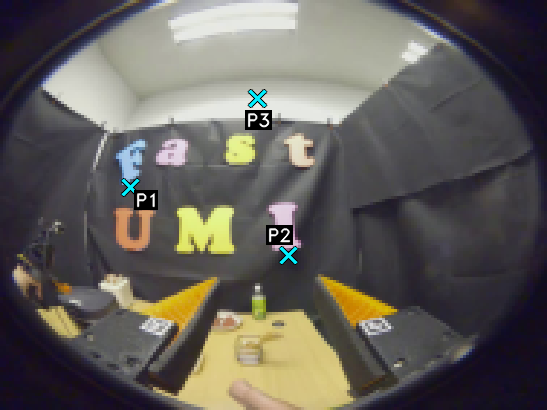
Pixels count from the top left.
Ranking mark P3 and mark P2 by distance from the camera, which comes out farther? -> Mark P3
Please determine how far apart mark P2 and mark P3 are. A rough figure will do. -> Approx. 1787 mm
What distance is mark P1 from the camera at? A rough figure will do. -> Approx. 1002 mm
